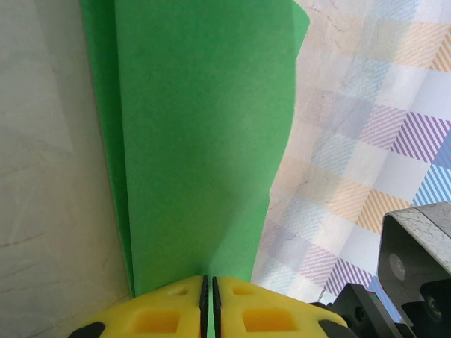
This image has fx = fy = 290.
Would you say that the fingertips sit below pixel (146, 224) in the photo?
Yes
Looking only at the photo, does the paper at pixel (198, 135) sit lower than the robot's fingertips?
No
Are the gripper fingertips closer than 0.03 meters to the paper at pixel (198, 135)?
No
